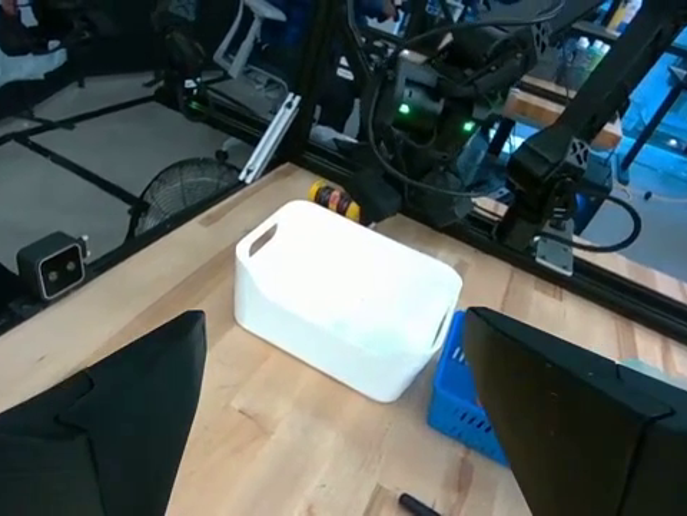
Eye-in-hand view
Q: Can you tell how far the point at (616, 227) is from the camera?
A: roughly 113.5 inches
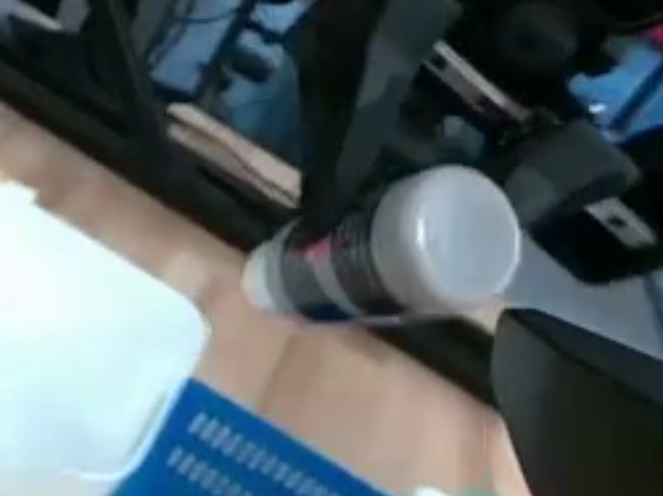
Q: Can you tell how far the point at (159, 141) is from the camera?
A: roughly 25.2 inches
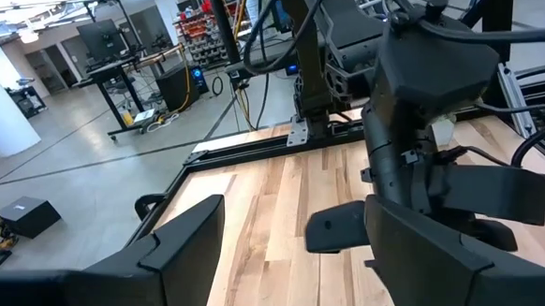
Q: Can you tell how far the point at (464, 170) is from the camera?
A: roughly 8.2 inches
